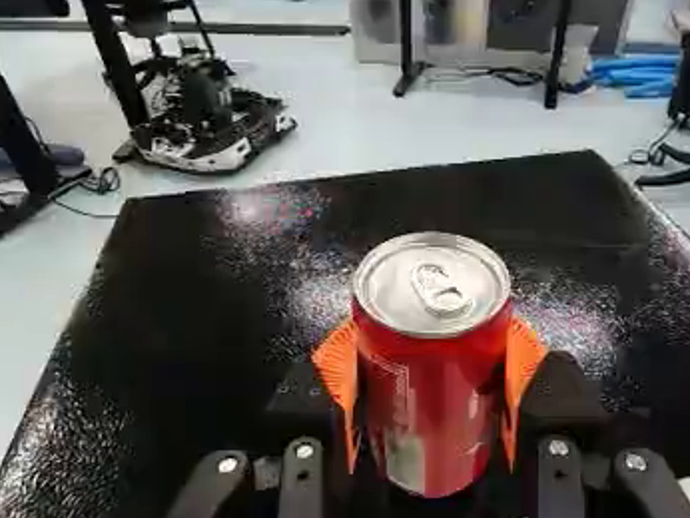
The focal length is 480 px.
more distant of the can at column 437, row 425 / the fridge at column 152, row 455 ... fridge
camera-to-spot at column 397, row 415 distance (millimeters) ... 172
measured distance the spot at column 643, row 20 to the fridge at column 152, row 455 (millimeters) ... 3348
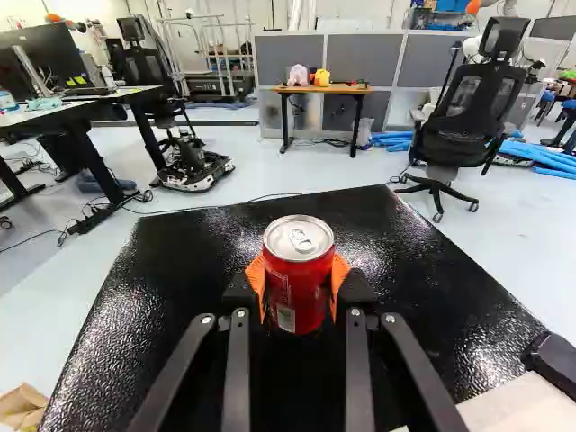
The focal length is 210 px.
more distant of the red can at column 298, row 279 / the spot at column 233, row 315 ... red can at column 298, row 279
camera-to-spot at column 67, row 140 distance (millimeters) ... 2217
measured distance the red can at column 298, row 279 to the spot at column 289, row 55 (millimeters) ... 3005
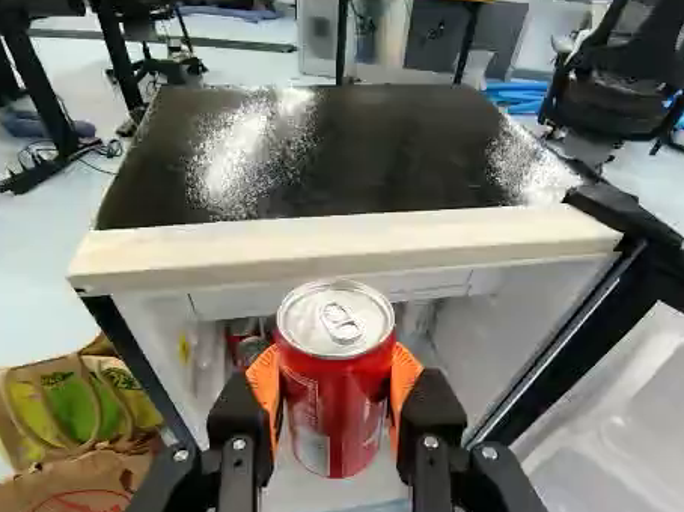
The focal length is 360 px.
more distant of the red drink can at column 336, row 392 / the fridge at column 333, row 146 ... fridge
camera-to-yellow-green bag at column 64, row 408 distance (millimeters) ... 782
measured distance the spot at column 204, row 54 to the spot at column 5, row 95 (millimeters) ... 1667
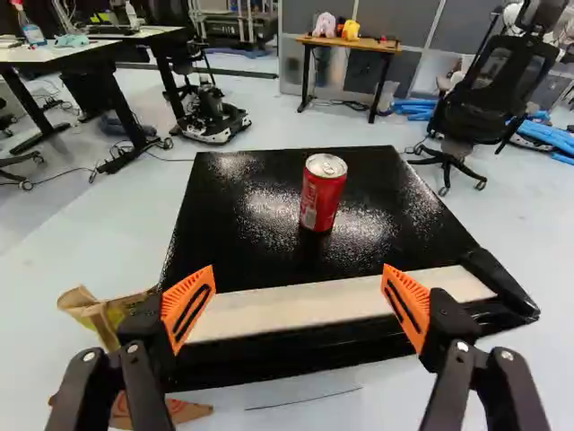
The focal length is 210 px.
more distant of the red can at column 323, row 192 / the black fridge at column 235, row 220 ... black fridge
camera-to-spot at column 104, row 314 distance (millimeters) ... 751
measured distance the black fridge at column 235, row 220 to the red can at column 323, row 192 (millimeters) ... 151
